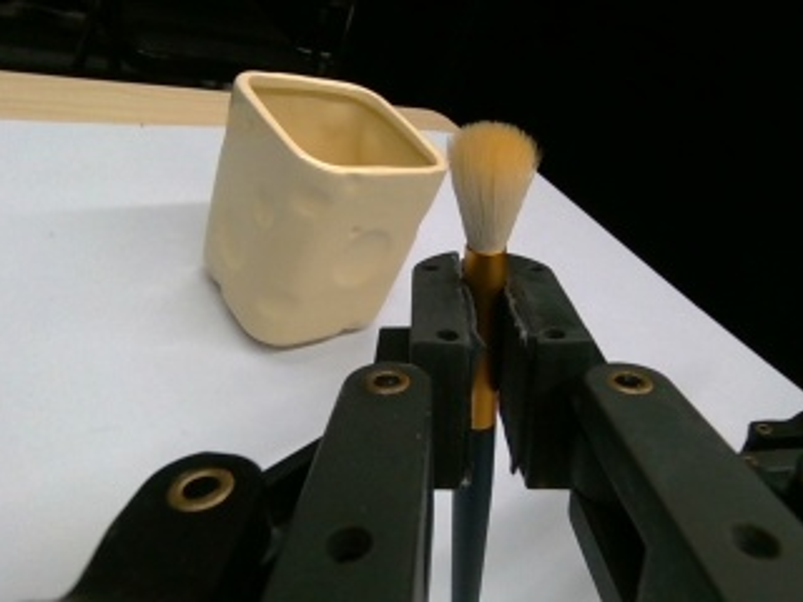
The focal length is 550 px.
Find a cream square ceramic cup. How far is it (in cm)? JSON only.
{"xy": [332, 169], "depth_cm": 21.0}
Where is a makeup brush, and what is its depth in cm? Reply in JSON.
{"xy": [493, 154], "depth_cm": 9.0}
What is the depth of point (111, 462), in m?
0.203
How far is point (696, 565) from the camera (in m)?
0.048
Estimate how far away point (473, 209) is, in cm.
9.3
